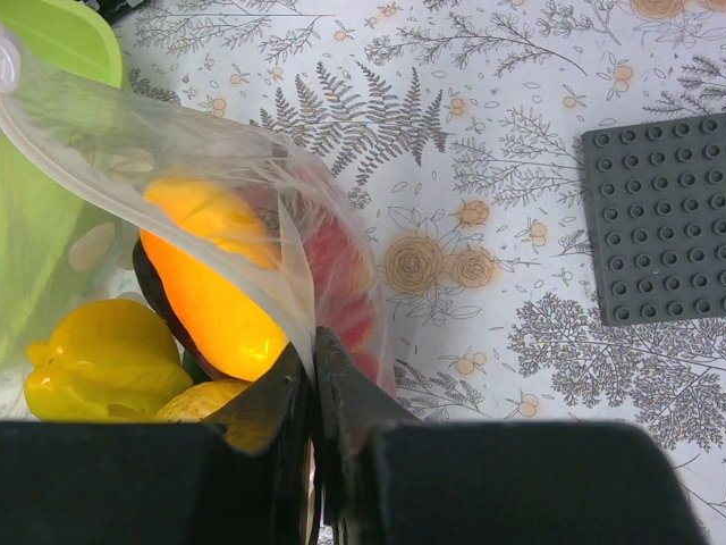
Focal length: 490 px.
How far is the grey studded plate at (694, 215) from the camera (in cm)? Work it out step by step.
Real size ≈ 12.5 cm
Edges: (685, 118), (705, 317)
Apparent size = √((705 − 685)² + (317 − 118)²) = 200 px
Distance = focal length × real size / apparent size = 490 × 12.5 / 200 = 30.6 cm
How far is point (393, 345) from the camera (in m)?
0.337
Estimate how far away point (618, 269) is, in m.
0.309
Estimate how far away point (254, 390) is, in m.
0.095
